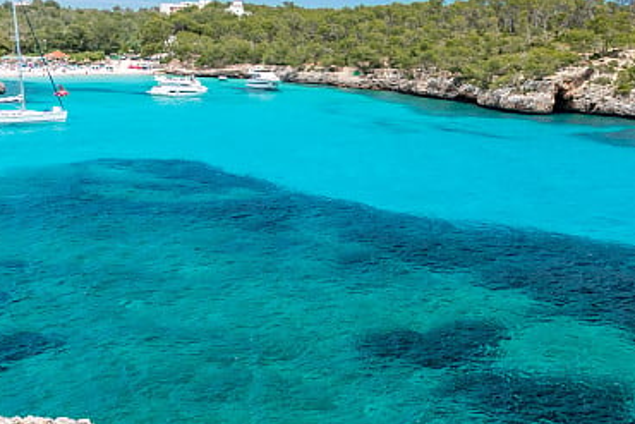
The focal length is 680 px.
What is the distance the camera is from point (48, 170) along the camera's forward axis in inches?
2389

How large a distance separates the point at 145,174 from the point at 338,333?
36931mm

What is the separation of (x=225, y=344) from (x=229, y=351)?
58 centimetres

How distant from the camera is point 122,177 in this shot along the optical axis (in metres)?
57.7

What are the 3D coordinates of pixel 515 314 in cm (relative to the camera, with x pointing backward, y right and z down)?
(-2668, 812, 425)

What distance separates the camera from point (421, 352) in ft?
79.2

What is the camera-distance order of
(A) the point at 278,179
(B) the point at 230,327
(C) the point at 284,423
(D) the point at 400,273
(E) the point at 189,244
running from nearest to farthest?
1. (C) the point at 284,423
2. (B) the point at 230,327
3. (D) the point at 400,273
4. (E) the point at 189,244
5. (A) the point at 278,179

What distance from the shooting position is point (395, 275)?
32219mm

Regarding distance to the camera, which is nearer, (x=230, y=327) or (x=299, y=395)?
(x=299, y=395)

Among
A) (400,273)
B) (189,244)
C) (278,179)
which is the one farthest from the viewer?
(278,179)

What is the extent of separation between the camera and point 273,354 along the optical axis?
2476 cm

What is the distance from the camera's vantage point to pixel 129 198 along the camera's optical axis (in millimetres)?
50220

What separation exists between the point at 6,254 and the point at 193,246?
874 cm

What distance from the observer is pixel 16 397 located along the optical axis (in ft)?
75.9

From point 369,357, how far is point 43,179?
40586mm

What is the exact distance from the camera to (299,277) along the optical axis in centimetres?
3248

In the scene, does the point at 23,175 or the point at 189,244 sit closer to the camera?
the point at 189,244

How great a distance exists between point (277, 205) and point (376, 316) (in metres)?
21.1

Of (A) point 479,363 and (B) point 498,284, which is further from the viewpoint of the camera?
(B) point 498,284

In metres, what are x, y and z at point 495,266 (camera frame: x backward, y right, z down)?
(-32.76, 8.89, 2.78)

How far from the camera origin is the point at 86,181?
5630 centimetres

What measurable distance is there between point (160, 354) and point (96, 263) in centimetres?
1167

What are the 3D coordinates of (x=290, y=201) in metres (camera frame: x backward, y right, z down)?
(-48.30, -1.56, -0.68)
